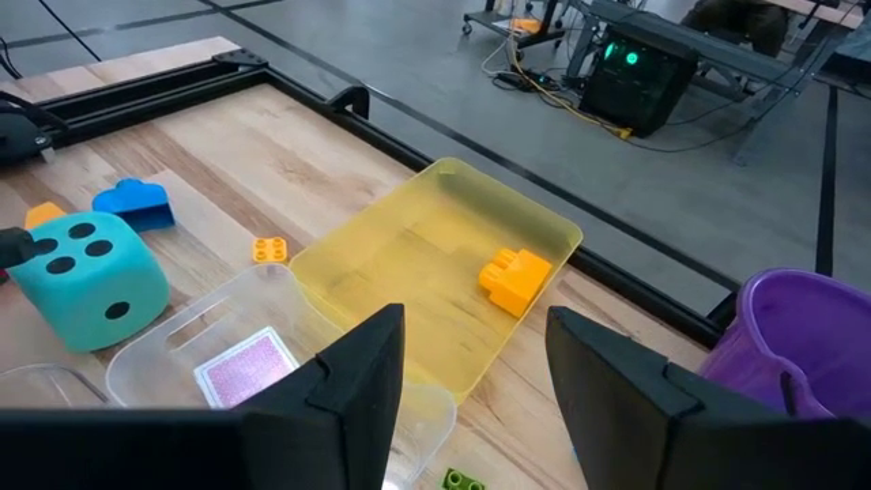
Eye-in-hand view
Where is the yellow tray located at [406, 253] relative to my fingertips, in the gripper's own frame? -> Left by 1.8 inches, down by 4.9 inches and forward by 14.4 inches
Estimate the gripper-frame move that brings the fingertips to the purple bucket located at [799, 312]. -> Right by 12.3 inches, down by 5.4 inches and forward by 9.9 inches
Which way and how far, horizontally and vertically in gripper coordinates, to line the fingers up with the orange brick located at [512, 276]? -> Right by 2.6 inches and down by 5.3 inches
